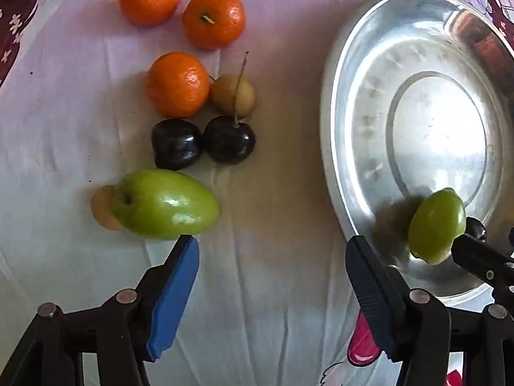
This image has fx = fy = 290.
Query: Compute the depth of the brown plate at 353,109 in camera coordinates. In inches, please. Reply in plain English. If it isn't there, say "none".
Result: none
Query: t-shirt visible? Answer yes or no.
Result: No.
